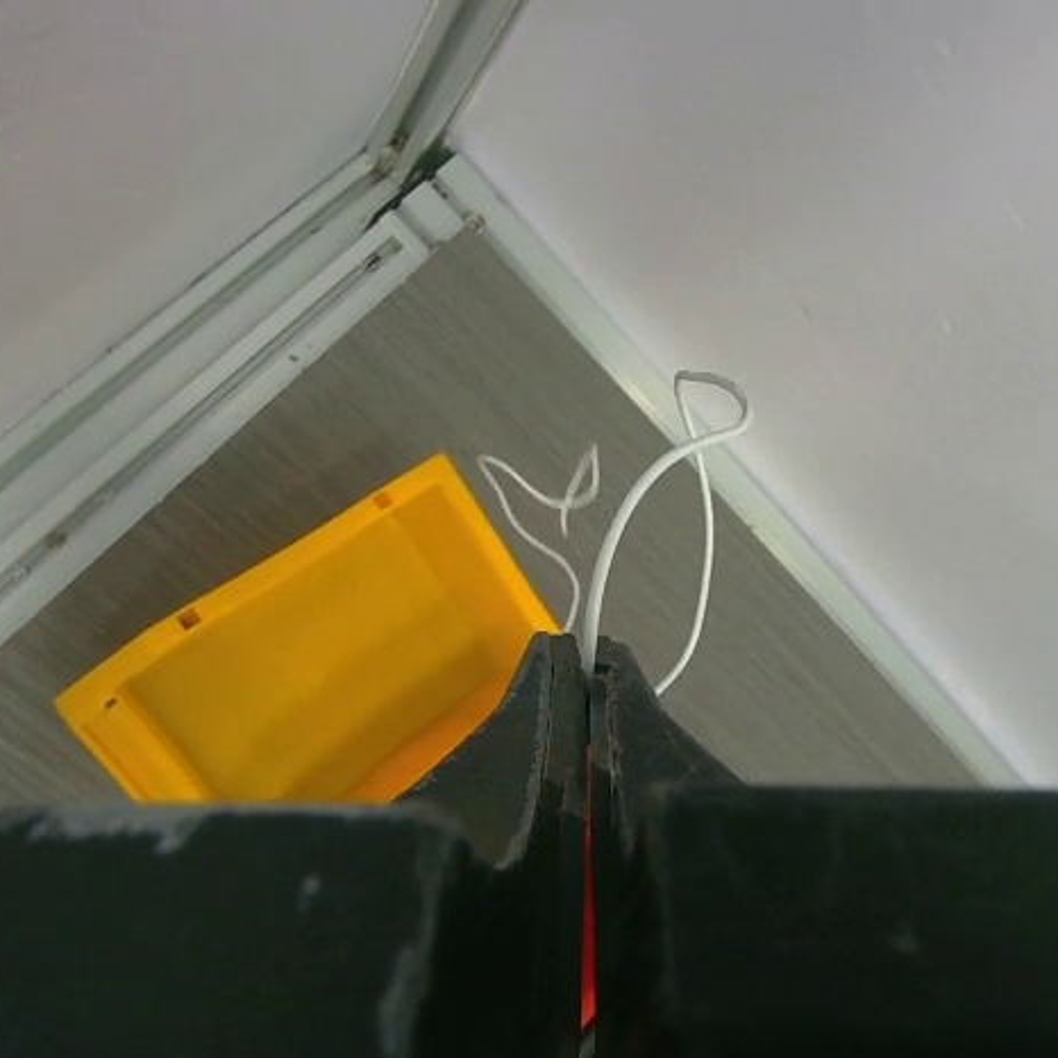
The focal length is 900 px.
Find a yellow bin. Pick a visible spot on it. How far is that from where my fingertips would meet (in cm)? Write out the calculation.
Where the fingertips would meet: at (583, 659), depth ≈ 14.9 cm
Yellow bin: at (332, 670), depth ≈ 42.8 cm
Ahead = object depth - fingertip depth = 42.8 - 14.9 = 27.9 cm
Right of the fingertips ≈ -12.7 cm
Down from the fingertips ≈ 4.0 cm
Total distance = √(ahead² + right² + down²) = √(27.9² + (-12.7)² + 4.0²) = 30.9 cm
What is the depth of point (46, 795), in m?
0.37
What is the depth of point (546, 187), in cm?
50.3
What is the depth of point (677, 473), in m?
0.54
